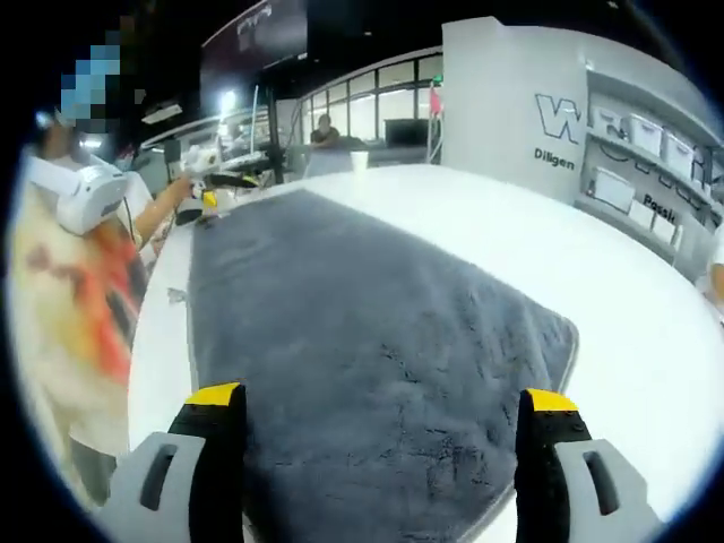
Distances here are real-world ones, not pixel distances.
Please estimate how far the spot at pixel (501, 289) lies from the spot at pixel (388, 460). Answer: 21.6 centimetres.
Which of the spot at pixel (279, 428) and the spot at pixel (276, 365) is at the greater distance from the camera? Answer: The spot at pixel (276, 365).
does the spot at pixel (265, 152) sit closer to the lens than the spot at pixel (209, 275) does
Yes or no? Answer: No.
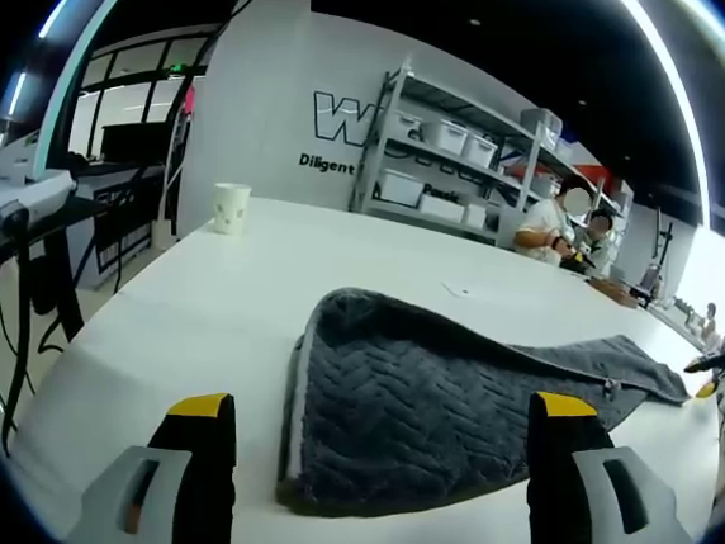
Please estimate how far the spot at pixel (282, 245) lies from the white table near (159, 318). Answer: 27.8 centimetres.
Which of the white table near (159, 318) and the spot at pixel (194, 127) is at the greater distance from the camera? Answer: The spot at pixel (194, 127).
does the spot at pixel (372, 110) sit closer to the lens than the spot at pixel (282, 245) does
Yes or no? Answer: No.
